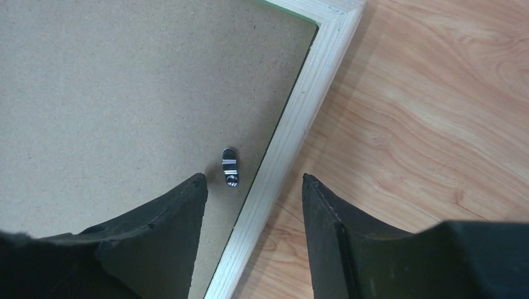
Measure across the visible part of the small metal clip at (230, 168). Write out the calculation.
True size ≈ 2.3 cm
Edge pixels: (228, 148), (232, 187)
Size in the image = √((232 - 228)² + (187 - 148)²) = 39 px
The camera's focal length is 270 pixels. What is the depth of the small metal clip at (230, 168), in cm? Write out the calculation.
Distance from the camera = focal length × true size / size in the image = 270 × 2.3 / 39 = 15.9 cm
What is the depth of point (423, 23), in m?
0.13
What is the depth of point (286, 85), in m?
0.14
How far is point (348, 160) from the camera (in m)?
0.15
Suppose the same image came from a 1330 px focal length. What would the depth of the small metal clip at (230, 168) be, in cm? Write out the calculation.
Distance from the camera = focal length × true size / size in the image = 1330 × 2.3 / 39 = 78.4 cm
